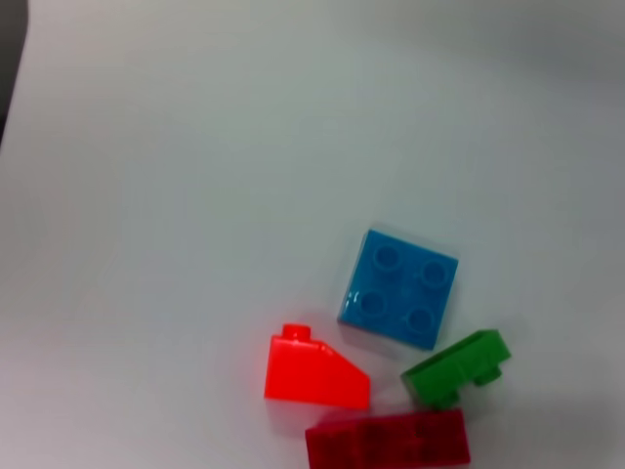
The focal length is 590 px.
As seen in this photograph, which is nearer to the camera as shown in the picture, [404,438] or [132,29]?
[404,438]

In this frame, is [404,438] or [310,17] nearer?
[404,438]

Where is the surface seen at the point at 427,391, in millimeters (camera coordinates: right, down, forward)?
(33, 47, 182)

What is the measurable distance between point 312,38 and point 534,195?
0.316ft

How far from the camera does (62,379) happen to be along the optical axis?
0.185 meters

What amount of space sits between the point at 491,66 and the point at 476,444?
5.15 inches

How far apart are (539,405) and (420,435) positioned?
0.044 m

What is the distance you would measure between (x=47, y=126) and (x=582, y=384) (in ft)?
0.648

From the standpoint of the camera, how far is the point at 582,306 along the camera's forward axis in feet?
0.662

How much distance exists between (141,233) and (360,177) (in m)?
0.076

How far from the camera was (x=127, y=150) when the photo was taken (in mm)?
201

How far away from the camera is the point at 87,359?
0.187m

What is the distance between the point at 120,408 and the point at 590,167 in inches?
6.99

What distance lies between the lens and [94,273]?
0.192 m

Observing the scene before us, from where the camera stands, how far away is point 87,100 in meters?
0.203

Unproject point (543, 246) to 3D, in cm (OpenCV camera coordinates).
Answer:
(7.7, 0.3, 20.5)

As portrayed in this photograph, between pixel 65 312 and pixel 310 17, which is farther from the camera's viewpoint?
pixel 310 17

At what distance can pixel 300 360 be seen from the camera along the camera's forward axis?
0.179 meters

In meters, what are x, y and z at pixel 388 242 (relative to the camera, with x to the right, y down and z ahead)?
(0.023, 0.002, 0.191)

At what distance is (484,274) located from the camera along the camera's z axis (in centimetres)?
20.1

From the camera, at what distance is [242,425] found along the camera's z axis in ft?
0.613
